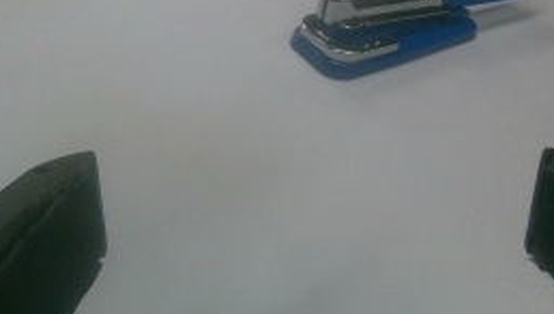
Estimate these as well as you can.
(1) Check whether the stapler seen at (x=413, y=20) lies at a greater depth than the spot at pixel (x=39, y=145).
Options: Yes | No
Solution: Yes
